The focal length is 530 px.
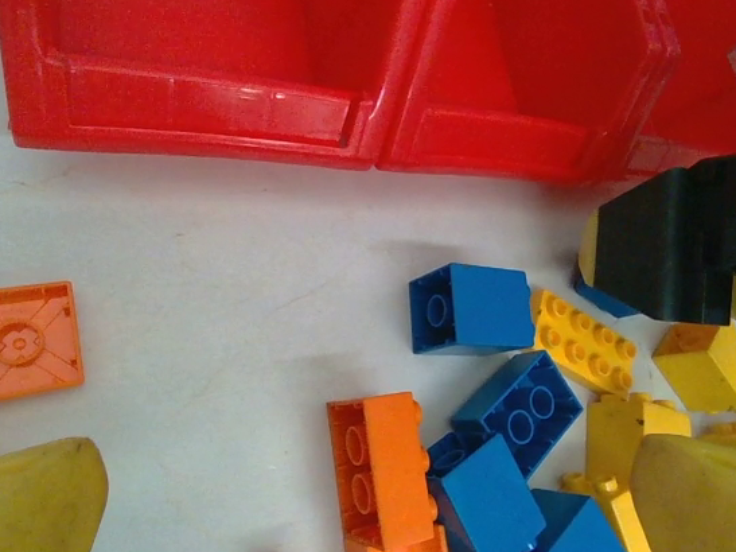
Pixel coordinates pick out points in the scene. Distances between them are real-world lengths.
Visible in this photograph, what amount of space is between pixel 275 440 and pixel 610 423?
156 mm

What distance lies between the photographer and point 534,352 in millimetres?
230

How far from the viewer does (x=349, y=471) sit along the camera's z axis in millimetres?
190

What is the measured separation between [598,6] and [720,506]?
9.44 inches

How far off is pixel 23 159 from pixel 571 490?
251mm

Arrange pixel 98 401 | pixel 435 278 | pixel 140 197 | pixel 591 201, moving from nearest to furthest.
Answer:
pixel 98 401 < pixel 140 197 < pixel 435 278 < pixel 591 201

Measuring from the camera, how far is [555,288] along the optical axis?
0.889ft

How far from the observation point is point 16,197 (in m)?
0.169

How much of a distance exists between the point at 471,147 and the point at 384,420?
0.115m

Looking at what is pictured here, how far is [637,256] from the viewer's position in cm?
21.4

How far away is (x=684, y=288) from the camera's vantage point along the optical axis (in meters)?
0.203

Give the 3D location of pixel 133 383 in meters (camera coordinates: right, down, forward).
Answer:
(-0.077, 0.035, 0.172)

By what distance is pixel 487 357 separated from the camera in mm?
240

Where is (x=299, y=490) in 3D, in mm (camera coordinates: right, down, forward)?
(-24, 76, 188)

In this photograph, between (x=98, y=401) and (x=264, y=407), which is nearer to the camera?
(x=98, y=401)

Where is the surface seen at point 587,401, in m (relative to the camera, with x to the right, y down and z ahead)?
(0.107, 0.062, 0.261)

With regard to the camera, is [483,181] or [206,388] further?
[483,181]

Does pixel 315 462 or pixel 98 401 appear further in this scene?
pixel 315 462

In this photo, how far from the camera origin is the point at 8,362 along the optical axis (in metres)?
0.150

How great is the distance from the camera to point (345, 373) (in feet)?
0.680

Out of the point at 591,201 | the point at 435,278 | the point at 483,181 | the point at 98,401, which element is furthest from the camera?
the point at 591,201

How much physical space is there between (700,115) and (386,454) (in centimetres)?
28.8

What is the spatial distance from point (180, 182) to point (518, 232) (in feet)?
0.538
